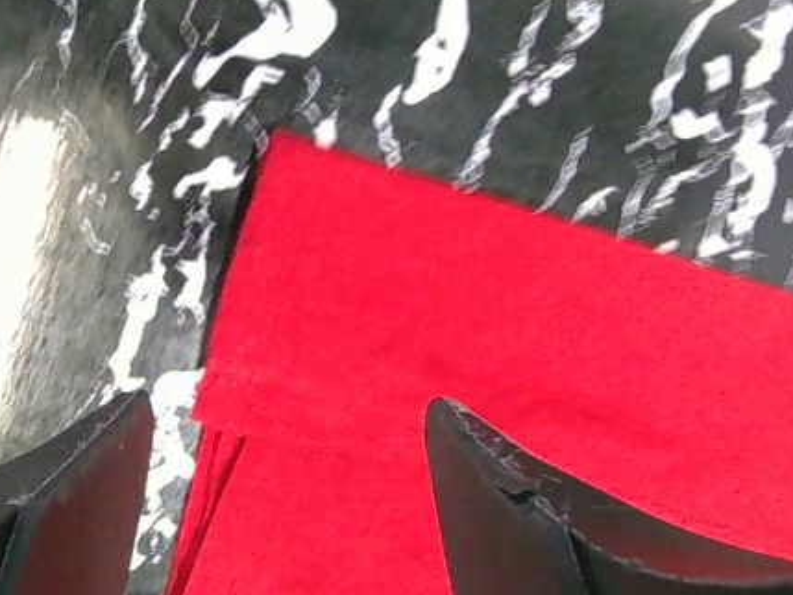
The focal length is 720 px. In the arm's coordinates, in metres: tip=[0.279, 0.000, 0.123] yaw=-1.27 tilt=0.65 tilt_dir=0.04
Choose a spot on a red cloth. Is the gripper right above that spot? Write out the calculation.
Red cloth: at (705, 394)
Where the gripper would land: (232, 303)
Error right in the picture ≈ 0.198 m
Error up in the picture ≈ -0.044 m
Picture right, in the arm's axes = (cos(yaw), sin(yaw)) = (cos(-1.27), sin(-1.27)) = (0.296, -0.955)
Picture up, in the arm's axes = (-sin(yaw), cos(yaw)) = (0.955, 0.296)
Move = error right × picture right + error up × picture up = 0.198 × (0.296, -0.955) + (-0.044) × (0.955, 0.296) = (0.017, -0.202) m
New position = tip + move = (0.279, 0.000) + (0.017, -0.202) = (0.296, -0.202) m
Distance to move = √(0.017² + (-0.202)²) = 0.203 m
Lined up (within 0.02 m)? 0.203 ≥ 0.02, so no
